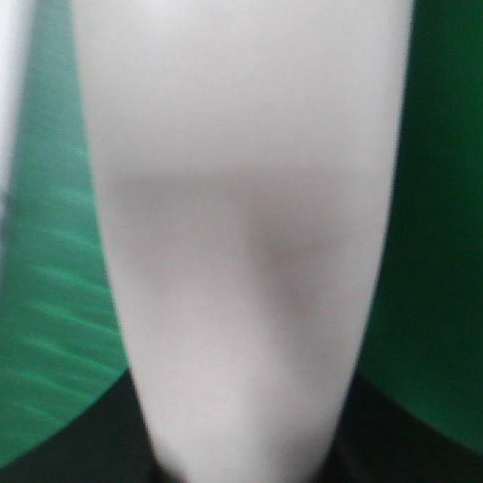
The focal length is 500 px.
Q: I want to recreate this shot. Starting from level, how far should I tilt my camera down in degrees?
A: approx. 74 degrees
